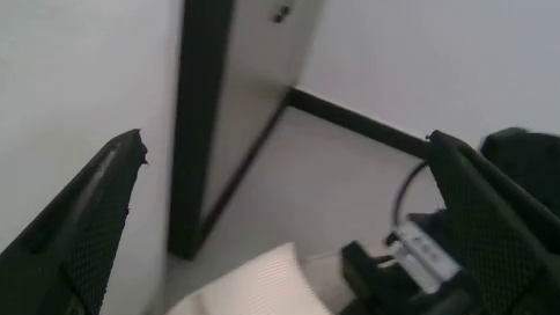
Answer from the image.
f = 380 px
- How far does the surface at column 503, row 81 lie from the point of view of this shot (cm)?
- around 105.1 centimetres
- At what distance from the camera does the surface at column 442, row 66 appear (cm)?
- around 104.3 centimetres
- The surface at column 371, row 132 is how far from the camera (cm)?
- around 124.4 centimetres
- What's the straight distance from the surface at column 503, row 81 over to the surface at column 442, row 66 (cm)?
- around 17.1 centimetres
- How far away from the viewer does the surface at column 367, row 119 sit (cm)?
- around 122.2 centimetres
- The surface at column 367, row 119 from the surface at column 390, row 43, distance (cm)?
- around 25.8 centimetres
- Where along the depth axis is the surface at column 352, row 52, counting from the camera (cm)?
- around 110.4 centimetres
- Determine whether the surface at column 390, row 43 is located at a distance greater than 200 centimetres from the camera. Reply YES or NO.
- NO
